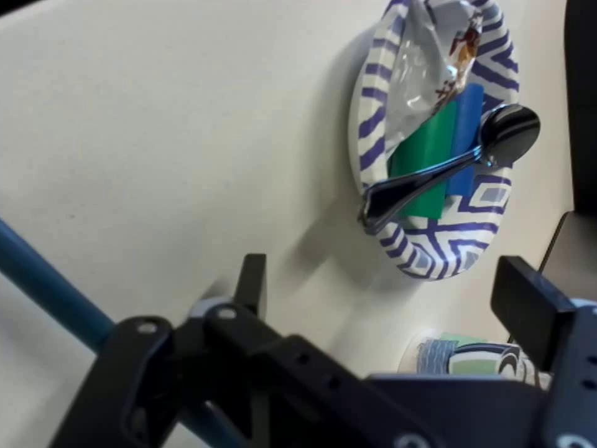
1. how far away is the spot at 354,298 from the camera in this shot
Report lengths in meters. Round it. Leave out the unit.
0.24
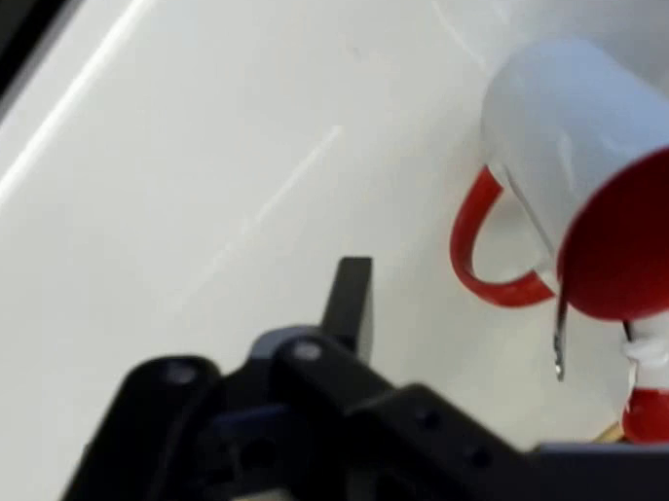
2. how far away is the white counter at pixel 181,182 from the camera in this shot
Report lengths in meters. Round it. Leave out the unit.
0.35
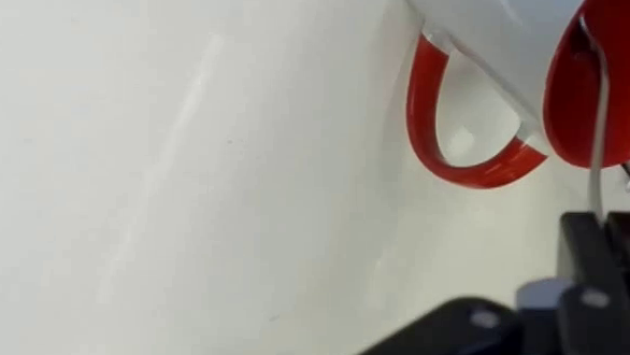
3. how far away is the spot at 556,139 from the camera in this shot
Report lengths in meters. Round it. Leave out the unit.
0.26
